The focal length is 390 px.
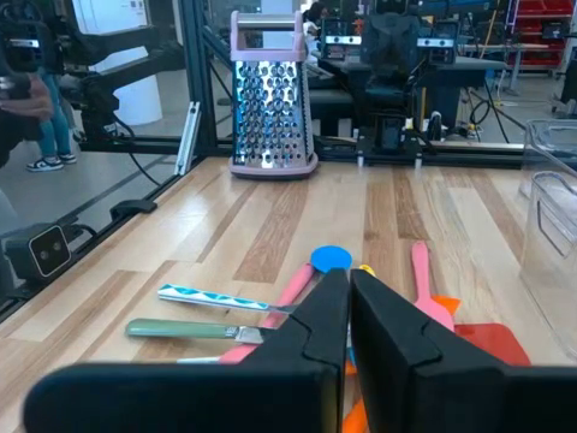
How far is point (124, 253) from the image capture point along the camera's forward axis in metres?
0.471

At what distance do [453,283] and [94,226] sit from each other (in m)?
0.457

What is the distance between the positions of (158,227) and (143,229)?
0.063 feet

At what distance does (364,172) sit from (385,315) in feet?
2.108

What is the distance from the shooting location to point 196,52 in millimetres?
730

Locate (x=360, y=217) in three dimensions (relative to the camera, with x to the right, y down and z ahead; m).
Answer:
(0.100, 0.001, 0.538)

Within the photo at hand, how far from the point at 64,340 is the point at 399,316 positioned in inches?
13.88

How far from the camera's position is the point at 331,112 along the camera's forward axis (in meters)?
1.162

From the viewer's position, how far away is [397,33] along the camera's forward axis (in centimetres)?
48.7

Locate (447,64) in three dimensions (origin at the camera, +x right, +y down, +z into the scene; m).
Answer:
(0.223, -0.212, 0.532)

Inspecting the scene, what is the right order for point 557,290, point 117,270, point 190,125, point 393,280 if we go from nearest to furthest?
point 557,290 < point 393,280 < point 117,270 < point 190,125

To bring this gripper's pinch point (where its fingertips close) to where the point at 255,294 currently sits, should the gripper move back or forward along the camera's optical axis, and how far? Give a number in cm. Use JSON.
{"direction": "forward", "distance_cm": 28.3}

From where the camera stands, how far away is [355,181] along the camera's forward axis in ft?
2.170

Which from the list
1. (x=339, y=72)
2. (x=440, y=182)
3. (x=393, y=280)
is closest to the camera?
(x=393, y=280)

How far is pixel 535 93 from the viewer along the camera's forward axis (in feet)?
13.067

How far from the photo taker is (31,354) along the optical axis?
0.330m

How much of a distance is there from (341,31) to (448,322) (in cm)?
44.5

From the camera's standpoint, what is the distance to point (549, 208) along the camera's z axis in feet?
1.079

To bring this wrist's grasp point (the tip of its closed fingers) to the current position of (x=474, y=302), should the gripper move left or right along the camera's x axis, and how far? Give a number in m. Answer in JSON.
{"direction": "right", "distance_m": 0.162}

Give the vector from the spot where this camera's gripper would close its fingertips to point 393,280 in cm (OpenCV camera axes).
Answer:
(9.2, 4.7, 29.3)

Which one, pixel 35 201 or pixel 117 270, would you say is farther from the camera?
pixel 35 201

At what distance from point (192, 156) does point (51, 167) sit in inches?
112.05

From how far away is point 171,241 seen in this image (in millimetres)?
494

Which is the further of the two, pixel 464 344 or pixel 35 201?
pixel 35 201

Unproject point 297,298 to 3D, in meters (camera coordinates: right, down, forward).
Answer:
(0.009, 0.080, 0.378)

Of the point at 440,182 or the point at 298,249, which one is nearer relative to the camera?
the point at 298,249

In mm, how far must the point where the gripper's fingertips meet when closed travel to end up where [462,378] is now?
66
